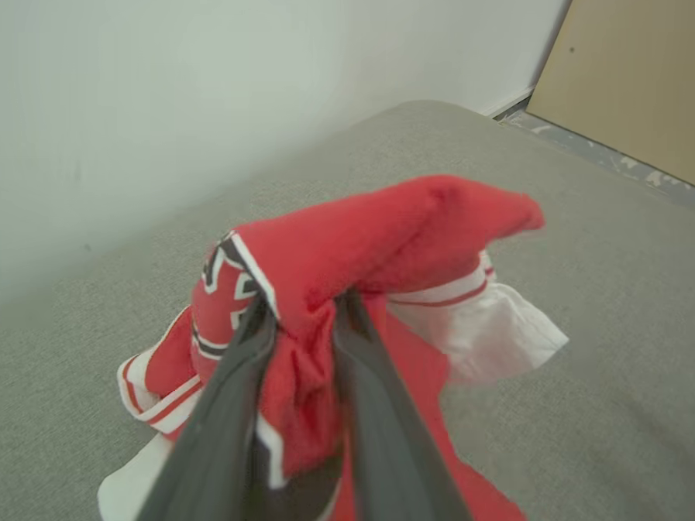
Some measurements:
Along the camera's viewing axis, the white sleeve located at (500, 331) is 0.177 m out.
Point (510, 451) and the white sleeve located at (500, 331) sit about 0.107 m from each other.
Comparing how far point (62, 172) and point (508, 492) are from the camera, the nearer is point (508, 492).
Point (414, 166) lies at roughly 0.444 m from the camera.
